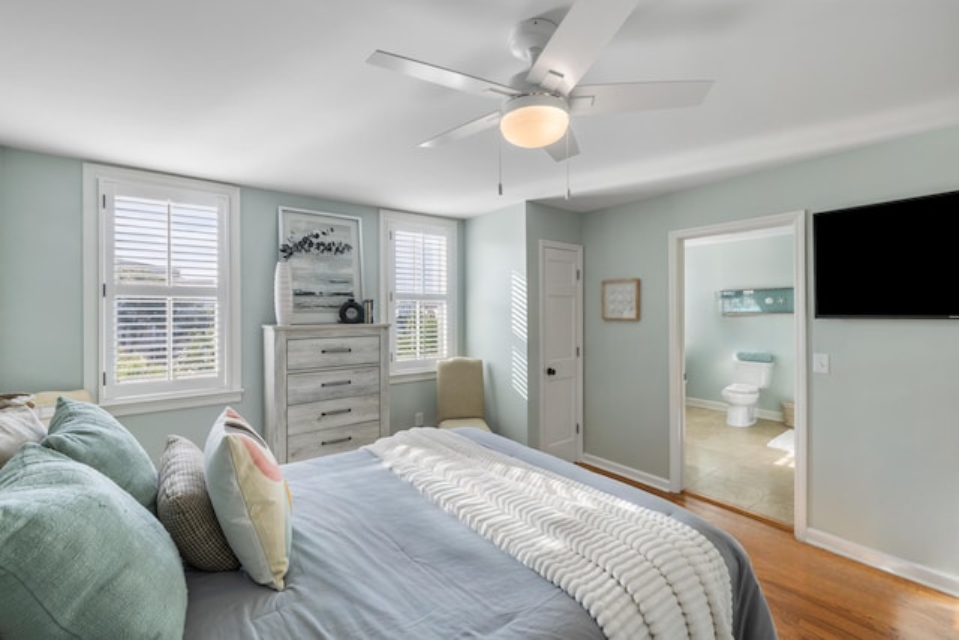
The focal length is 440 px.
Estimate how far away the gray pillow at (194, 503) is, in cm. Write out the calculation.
Edges: (168, 436), (213, 572)
Real span ≈ 39.0 cm
Span in pixels = √((213 - 168)² + (572 - 436)²) = 143 px
Distance from the camera = focal length × real span / span in pixels = 440 × 39.0 / 143 = 120.0 cm
